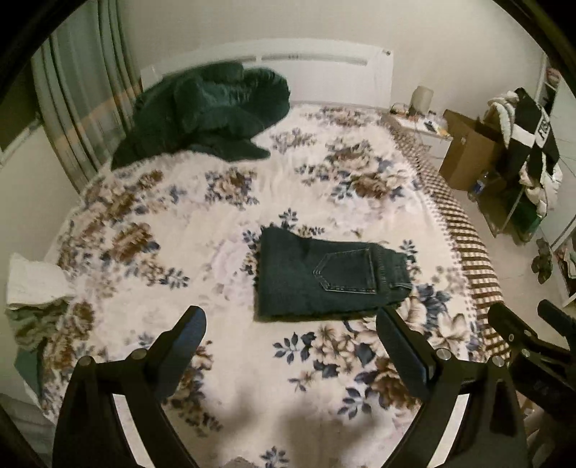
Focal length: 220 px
Q: Is pixel (408, 112) at less than 22 inches from the camera?
A: No.
Q: pixel (392, 417) vs pixel (180, 163), which is further away
A: Pixel (180, 163).
Q: So which is further, pixel (177, 316) or pixel (318, 216)?
A: Pixel (318, 216).
Q: How far is it from pixel (111, 248) over to pixel (177, 316)?
A: Approx. 14.1 inches.
